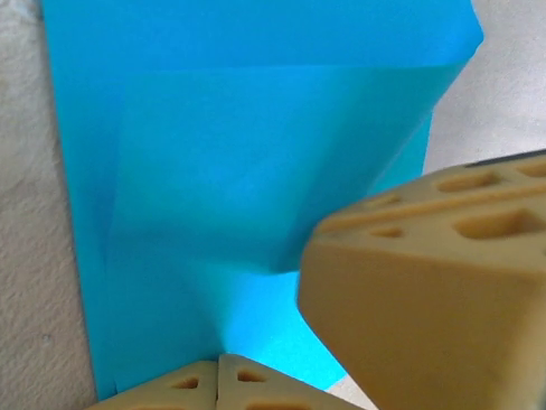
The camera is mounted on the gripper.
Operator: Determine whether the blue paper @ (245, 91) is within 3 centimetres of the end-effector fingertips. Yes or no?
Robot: no
